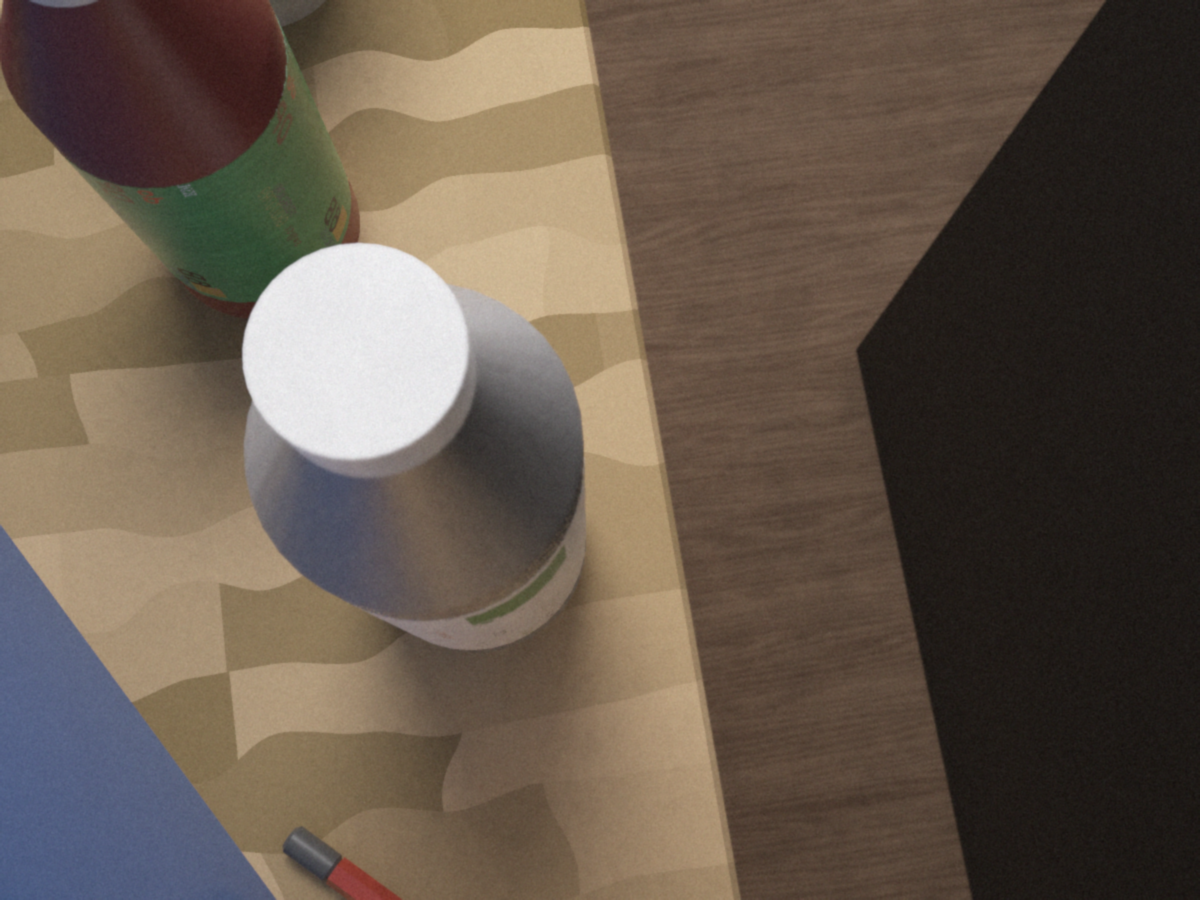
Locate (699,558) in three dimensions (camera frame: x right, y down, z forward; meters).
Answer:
(0.099, 0.108, 1.238)

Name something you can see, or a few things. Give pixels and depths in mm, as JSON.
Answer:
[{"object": "bottle", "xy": [388, 407], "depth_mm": 164}]

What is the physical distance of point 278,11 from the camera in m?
0.37

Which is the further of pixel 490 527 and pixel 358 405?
pixel 490 527

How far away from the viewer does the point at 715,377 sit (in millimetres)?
1278

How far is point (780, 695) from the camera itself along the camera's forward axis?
1.21 meters

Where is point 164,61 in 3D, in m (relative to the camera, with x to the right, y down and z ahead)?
(-0.086, -0.077, 0.245)

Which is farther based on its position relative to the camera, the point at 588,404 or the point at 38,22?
the point at 588,404

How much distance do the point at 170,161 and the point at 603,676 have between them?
17.2cm

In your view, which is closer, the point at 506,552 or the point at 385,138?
the point at 506,552

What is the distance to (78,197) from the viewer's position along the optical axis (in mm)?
369

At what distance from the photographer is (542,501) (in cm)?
21.0

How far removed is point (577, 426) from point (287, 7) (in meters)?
0.22

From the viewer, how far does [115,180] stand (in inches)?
10.63

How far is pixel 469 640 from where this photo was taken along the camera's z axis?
0.955ft

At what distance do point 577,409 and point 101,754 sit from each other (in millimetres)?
154

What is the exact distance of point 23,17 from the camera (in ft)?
0.78

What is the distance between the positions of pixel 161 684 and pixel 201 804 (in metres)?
0.04
